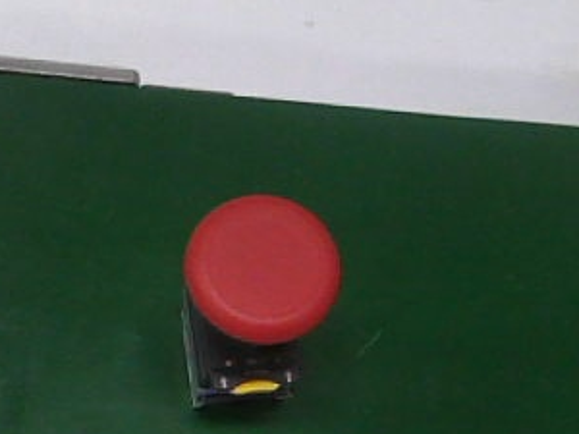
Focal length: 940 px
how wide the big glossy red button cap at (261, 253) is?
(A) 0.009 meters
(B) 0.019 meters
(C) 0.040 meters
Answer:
(C)
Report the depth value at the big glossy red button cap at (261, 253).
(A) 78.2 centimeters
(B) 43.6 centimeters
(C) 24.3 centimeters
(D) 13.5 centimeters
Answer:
(C)
